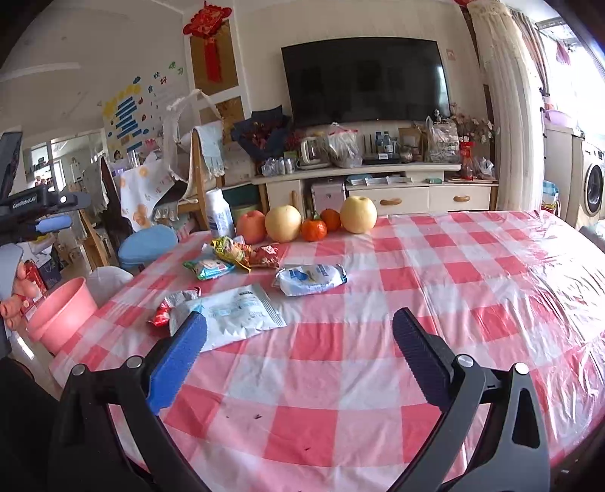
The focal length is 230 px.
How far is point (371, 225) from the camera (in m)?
0.473
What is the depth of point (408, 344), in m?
0.089
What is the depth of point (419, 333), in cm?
8.3
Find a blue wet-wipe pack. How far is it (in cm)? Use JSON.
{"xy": [305, 279], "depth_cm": 32.3}
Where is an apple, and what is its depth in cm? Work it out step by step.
Position in the image: (358, 210)
Edges: (340, 214), (377, 214)
Size in pixels = 377 − 340 = 37 px
Real size ≈ 7.9 cm
Distance = focal length × real size ÷ size in pixels = 230 × 7.9 ÷ 37 = 49.1 cm
